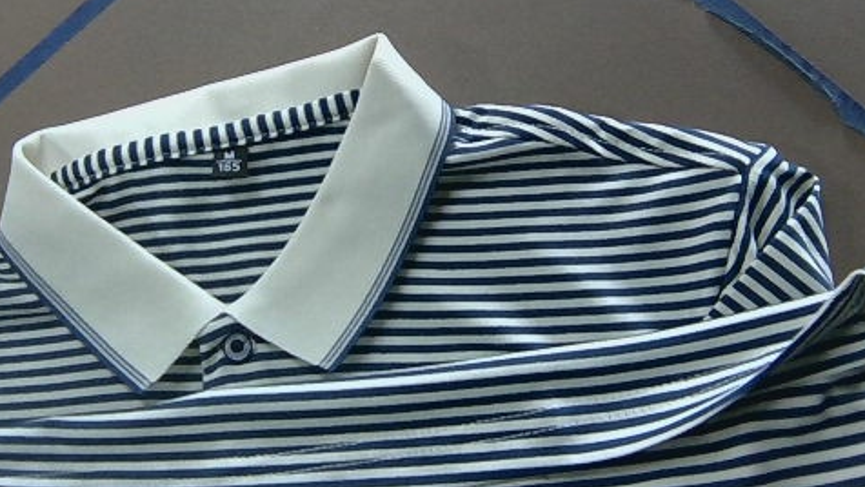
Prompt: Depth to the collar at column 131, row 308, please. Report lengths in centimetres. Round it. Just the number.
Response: 32

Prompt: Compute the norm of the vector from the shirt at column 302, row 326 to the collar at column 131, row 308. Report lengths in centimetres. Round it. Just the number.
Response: 7

